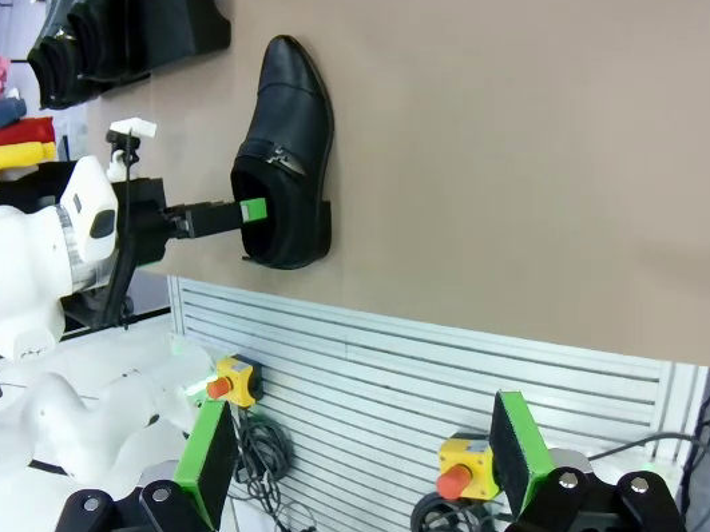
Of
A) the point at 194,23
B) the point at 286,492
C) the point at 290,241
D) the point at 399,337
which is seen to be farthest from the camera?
the point at 286,492

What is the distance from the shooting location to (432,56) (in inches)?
17.68

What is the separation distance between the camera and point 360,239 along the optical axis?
1.800ft

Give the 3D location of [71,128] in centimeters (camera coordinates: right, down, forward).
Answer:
(-196.4, -95.2, 288.5)

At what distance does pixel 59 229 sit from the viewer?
37.8 centimetres

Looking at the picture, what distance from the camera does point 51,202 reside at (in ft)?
5.617

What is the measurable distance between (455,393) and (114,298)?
0.469m

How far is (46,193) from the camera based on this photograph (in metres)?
1.700

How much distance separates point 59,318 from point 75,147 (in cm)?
305.0

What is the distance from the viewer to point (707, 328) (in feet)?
1.113

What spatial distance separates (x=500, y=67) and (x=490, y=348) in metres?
0.363

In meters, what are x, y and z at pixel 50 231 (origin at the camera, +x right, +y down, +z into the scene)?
(-0.271, -0.031, 0.373)

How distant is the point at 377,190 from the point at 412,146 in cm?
6.4

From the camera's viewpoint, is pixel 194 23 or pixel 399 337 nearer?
pixel 194 23

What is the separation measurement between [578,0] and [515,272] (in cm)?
26.0

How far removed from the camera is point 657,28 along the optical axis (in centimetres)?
31.7

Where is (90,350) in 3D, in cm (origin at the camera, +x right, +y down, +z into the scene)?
(-68.0, 21.7, 111.1)

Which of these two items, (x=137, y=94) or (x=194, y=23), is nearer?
(x=194, y=23)

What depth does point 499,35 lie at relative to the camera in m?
0.404

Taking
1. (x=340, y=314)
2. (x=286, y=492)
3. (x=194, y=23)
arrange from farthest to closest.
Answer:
(x=286, y=492) > (x=340, y=314) > (x=194, y=23)

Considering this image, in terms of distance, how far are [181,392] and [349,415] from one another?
14.32 inches

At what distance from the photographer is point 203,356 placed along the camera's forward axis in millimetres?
993

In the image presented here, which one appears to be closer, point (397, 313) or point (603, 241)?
point (603, 241)
